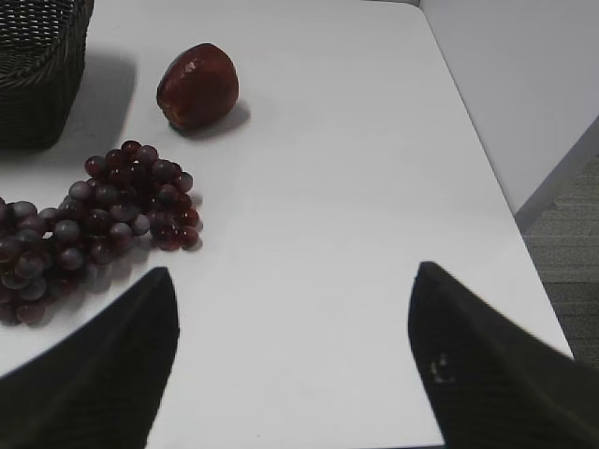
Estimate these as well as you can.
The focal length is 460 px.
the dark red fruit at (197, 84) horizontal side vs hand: Left
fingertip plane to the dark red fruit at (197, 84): 36.5 cm
